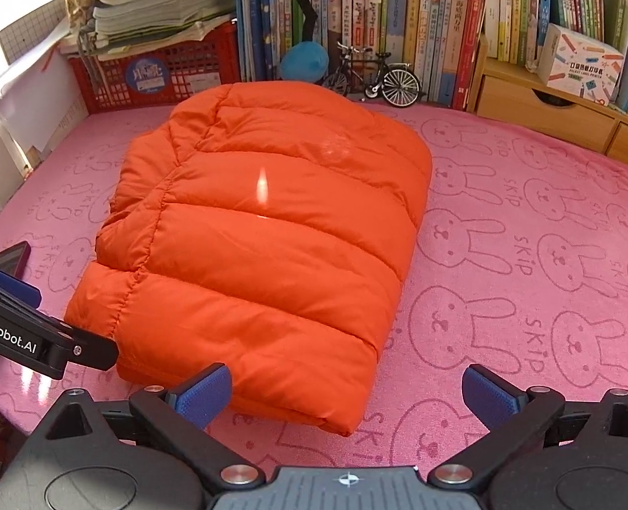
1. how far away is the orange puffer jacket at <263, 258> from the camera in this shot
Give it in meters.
I'd estimate 0.208 meters.
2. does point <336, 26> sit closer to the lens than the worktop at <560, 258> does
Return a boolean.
false
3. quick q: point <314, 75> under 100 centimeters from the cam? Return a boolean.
true
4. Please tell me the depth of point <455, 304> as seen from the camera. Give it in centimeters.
That's 29.3 centimeters.
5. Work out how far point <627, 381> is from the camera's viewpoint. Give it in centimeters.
22.5 centimeters, roughly.
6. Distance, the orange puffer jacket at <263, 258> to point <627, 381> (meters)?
Just about 0.335 meters.
